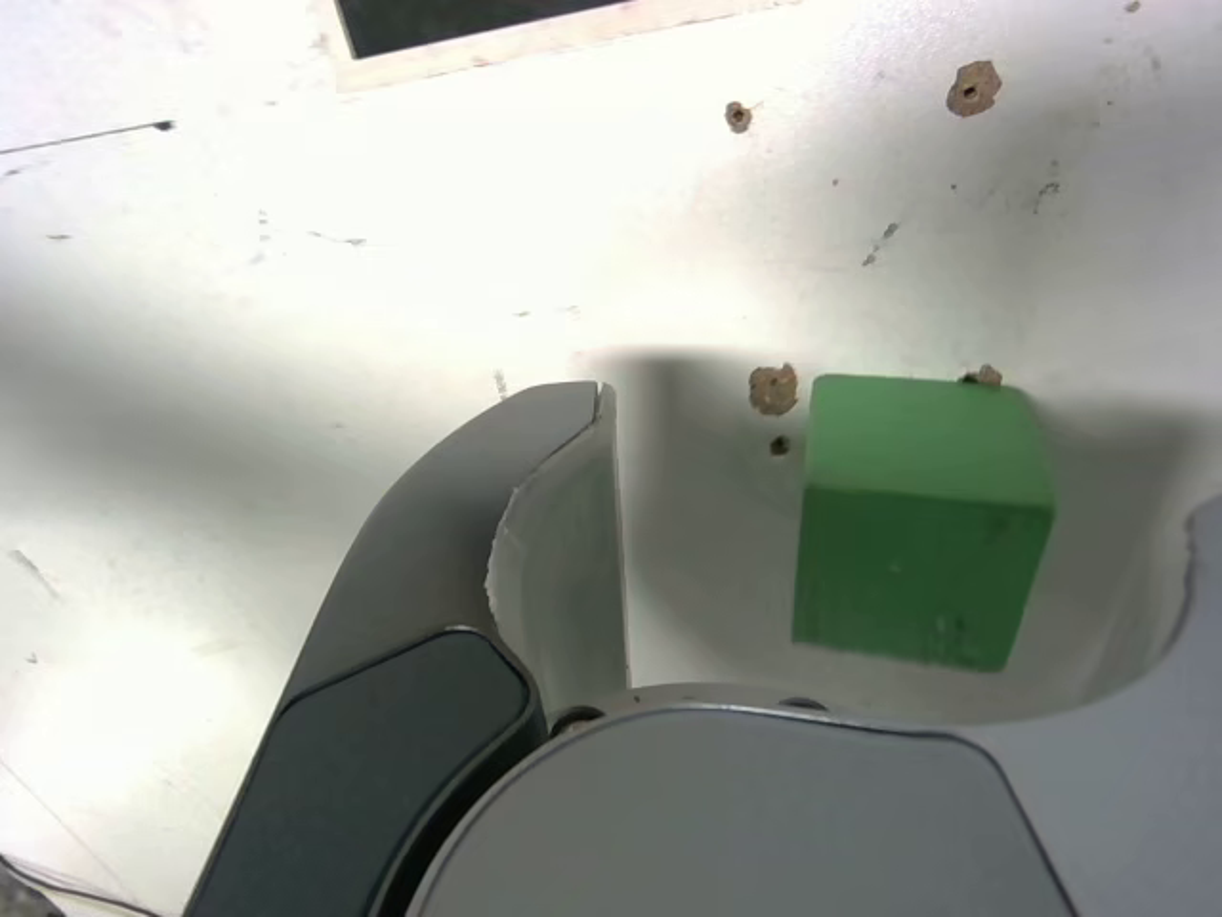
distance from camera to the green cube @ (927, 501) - 11.5 cm
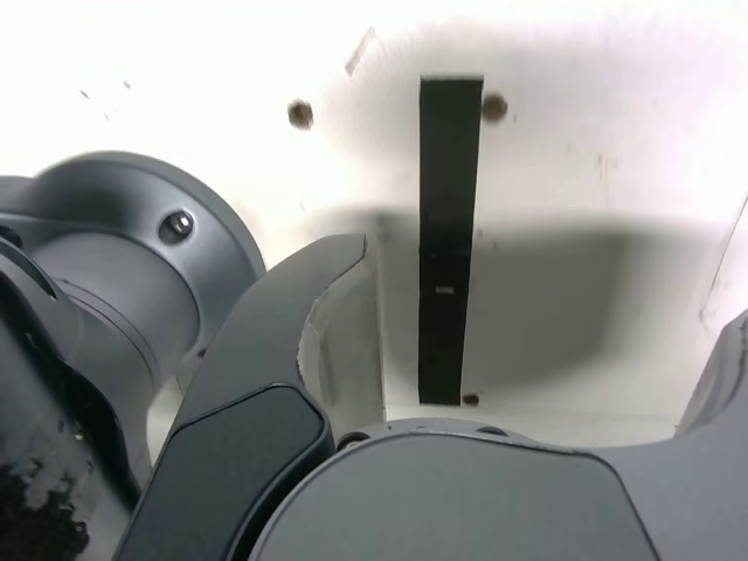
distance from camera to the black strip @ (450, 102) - 14.8 cm
